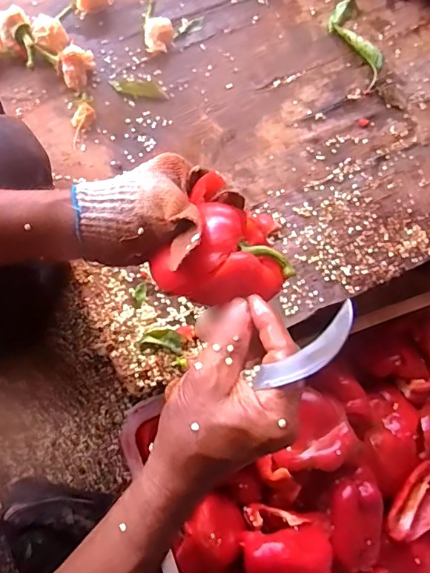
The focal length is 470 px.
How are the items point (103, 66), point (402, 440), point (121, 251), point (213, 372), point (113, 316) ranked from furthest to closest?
point (402, 440) → point (103, 66) → point (113, 316) → point (121, 251) → point (213, 372)

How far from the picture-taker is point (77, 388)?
0.84m

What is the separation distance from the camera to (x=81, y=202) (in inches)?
13.03

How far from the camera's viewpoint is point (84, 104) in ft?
1.78

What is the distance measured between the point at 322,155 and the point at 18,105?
38.2 cm

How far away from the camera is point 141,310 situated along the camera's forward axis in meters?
0.52

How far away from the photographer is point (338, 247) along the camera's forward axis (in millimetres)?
572

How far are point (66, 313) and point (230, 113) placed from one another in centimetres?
48.0

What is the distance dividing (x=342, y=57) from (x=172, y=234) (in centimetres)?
43.8

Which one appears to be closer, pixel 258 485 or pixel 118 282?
pixel 118 282

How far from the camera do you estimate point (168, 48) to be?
0.59 meters

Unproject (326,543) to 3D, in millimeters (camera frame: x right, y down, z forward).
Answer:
(122, 292, 575)

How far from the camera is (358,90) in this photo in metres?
0.62

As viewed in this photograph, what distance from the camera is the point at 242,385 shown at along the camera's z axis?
314mm

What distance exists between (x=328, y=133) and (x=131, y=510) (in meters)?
0.49

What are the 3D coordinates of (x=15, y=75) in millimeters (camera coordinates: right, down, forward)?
(-252, -267, 554)

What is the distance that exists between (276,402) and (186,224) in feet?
0.43

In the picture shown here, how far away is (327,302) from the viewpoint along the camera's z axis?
560mm

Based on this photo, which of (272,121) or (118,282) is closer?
(118,282)

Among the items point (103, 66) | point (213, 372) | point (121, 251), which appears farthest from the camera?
point (103, 66)

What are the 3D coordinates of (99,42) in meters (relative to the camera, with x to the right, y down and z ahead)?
(-0.153, -0.320, 0.588)

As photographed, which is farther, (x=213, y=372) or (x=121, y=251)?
(x=121, y=251)

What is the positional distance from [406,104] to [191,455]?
21.08 inches
